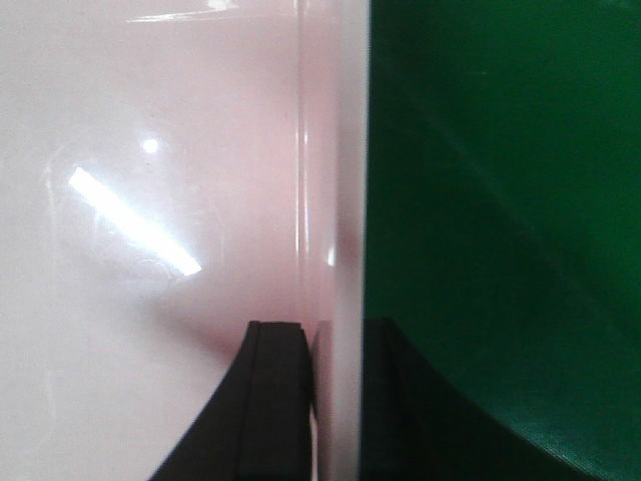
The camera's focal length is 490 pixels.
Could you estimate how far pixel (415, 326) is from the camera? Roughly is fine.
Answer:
about 18 centimeters
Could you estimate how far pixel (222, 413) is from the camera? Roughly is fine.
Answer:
about 8 centimeters
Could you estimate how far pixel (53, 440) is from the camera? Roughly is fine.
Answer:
about 18 centimeters
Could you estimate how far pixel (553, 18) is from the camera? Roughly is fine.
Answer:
about 18 centimeters
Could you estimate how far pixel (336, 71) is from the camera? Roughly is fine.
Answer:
about 17 centimeters
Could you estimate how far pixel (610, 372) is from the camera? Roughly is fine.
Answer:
about 19 centimeters
